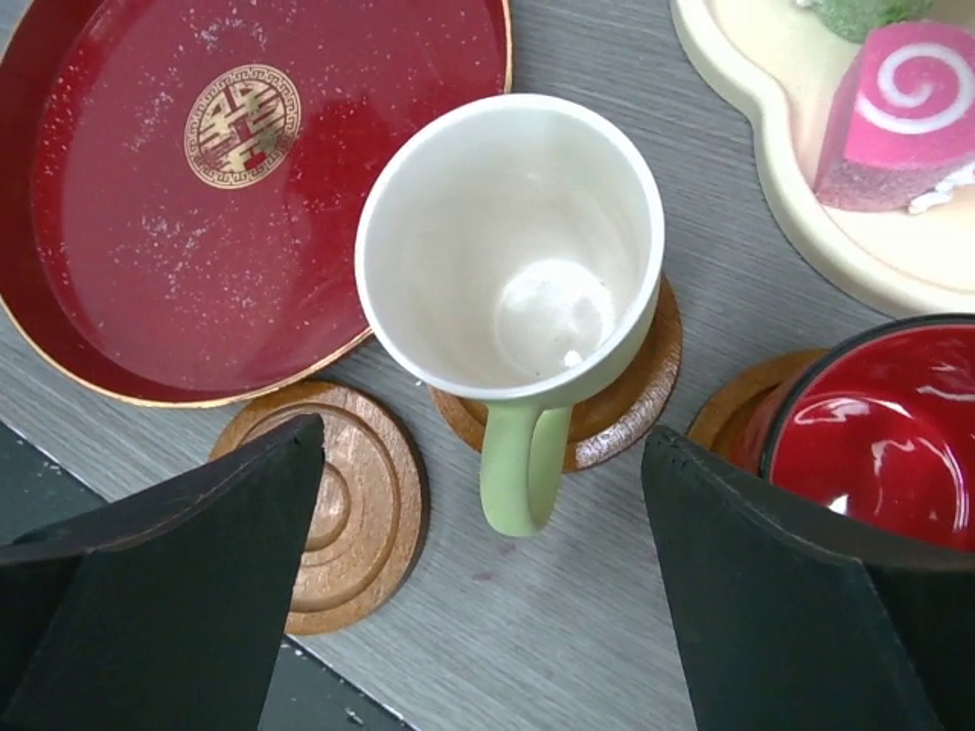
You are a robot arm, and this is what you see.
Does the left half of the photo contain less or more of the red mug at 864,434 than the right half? less
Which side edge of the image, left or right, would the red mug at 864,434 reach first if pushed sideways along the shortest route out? right
